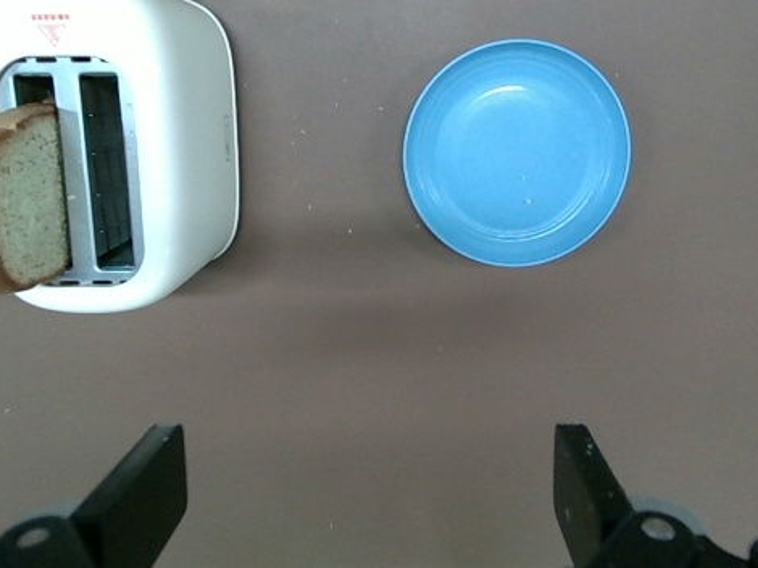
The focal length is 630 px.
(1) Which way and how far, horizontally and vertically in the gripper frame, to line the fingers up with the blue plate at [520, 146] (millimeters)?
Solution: 106 millimeters right and 76 millimeters up
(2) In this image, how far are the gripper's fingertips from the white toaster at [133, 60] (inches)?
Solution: 12.5 inches
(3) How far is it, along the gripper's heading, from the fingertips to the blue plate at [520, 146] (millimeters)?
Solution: 401 millimeters
